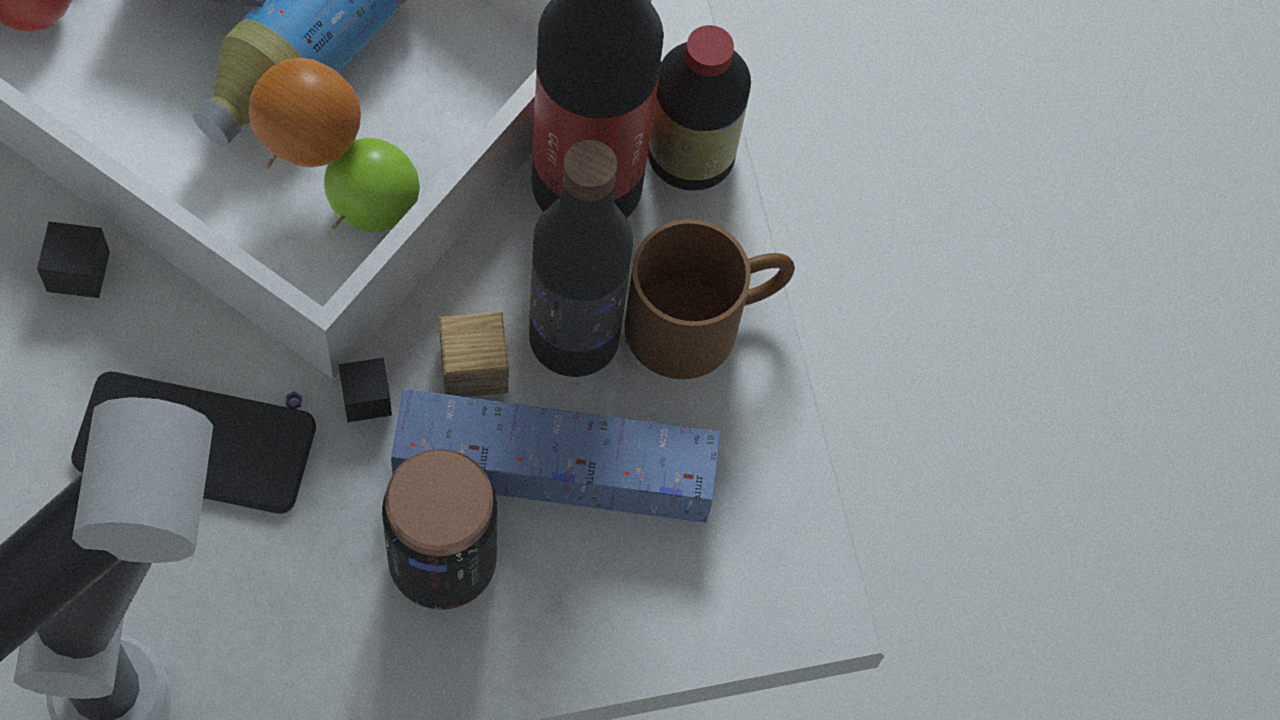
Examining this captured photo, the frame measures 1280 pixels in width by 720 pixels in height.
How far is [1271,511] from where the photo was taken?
87.81 inches

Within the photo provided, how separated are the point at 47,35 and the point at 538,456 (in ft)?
1.538

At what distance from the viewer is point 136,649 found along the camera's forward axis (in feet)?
4.149

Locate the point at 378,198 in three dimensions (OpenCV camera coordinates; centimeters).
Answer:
(-16.8, -10.4, 137.4)

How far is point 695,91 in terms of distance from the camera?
1.360m

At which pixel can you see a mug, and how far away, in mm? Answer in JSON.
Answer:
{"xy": [693, 289], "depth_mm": 1421}

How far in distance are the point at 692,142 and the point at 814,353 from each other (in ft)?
2.940

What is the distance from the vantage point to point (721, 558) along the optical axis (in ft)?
4.427

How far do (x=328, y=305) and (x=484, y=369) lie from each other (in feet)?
0.348

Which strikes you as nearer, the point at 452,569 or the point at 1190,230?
the point at 452,569

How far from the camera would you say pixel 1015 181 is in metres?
2.372

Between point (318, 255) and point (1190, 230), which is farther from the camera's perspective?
point (1190, 230)

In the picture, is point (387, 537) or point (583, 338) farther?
point (583, 338)

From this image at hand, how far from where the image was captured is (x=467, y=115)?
1.465m

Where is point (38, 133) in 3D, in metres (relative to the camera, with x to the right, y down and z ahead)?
(-0.386, -0.145, 1.370)

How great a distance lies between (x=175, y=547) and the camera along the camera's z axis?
92.2cm

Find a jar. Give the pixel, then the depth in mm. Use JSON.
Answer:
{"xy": [440, 529], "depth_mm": 1225}

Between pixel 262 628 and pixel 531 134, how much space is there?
14.77 inches

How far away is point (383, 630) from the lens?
131.6 cm
